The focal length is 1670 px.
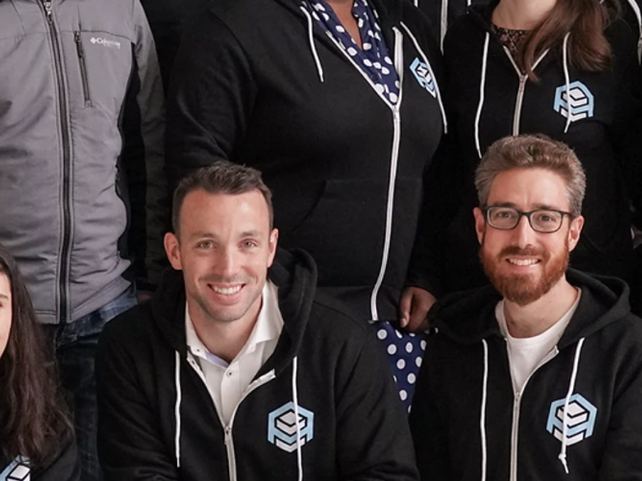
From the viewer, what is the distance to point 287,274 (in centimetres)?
303

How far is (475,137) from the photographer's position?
3.28 m

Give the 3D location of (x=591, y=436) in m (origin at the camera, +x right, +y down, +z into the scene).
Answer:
(0.47, 0.34, 2.87)

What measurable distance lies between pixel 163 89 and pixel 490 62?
2.18 ft

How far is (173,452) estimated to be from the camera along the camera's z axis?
118 inches

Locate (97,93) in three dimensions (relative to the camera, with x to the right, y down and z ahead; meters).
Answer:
(-0.43, -0.28, 3.24)

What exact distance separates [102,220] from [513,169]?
0.84 meters

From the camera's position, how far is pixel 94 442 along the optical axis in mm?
3436

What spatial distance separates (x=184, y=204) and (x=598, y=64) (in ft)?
2.84

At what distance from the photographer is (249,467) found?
297cm

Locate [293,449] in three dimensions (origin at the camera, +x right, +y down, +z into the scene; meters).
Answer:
(-0.05, 0.37, 2.96)

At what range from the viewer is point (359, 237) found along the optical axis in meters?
3.16

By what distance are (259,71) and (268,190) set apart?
0.74ft

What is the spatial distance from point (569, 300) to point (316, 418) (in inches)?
19.5

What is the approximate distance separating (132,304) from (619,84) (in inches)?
42.0

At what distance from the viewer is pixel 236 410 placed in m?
2.97

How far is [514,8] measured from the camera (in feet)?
10.8

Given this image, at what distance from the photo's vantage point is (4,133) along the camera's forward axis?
3177mm
